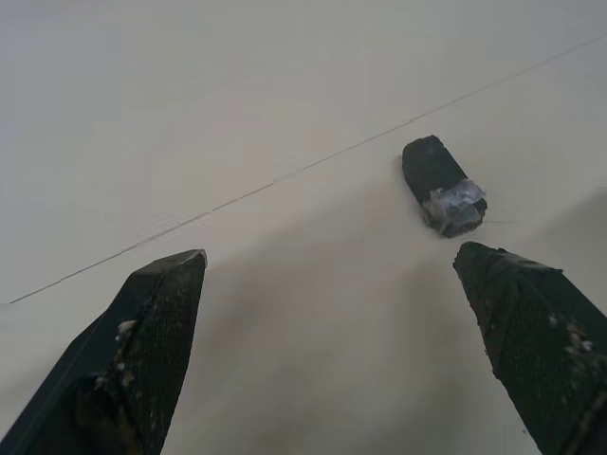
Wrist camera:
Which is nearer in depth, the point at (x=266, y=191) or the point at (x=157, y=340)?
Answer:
The point at (x=157, y=340).
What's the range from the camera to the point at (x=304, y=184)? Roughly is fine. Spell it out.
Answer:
One hundred sixty-one millimetres.
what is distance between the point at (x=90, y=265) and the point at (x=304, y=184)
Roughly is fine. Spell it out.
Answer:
Ninety-three millimetres.
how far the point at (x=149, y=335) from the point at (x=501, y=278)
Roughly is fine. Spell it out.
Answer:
Seventy-two millimetres.
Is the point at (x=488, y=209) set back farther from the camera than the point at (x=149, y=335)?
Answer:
Yep.
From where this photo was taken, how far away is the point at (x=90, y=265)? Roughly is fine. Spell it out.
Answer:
One hundred forty-seven millimetres.
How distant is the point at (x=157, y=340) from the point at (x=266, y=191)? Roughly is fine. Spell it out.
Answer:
One hundred millimetres.
